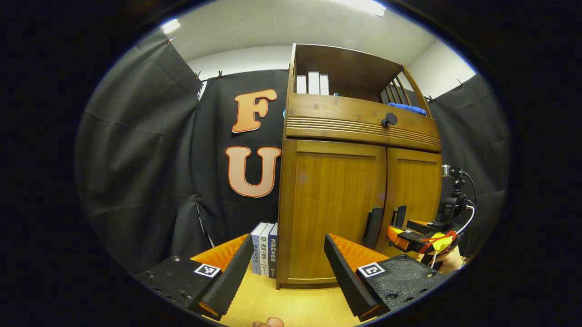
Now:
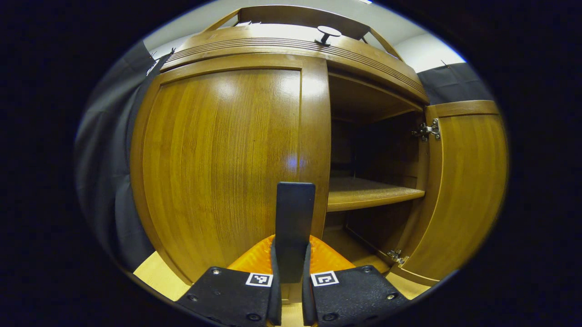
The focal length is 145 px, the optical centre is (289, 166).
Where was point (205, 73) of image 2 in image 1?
[336, 153]
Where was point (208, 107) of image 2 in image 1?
[343, 176]
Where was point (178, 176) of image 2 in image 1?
[325, 208]
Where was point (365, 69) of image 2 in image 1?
[406, 144]
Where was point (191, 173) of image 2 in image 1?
[334, 207]
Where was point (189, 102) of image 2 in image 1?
[331, 171]
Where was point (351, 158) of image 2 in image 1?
hidden
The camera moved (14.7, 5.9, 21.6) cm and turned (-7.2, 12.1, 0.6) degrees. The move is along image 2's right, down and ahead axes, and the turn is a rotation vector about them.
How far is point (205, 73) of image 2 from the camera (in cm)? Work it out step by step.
Same point in image 1: (336, 153)
Lens distortion: too large to triangulate
Depth: about 12.6 cm
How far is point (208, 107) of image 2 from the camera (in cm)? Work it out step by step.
Same point in image 1: (343, 176)
Lens distortion: too large to triangulate
Depth: about 13.3 cm
